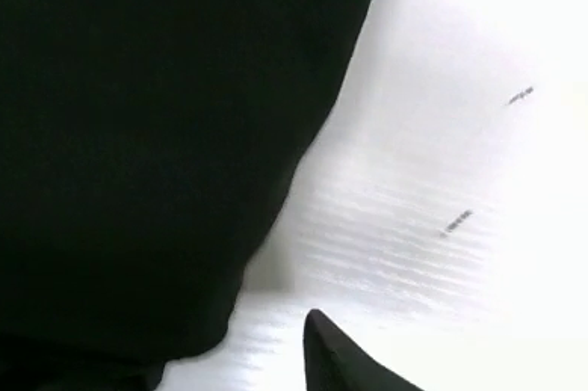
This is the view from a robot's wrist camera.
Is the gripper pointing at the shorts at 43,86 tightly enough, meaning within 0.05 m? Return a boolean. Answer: False
